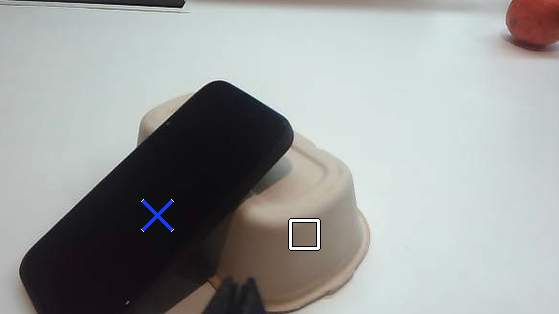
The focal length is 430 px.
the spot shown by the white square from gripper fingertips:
0.141 m
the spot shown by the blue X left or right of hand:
left
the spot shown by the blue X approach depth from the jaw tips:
0.112 m
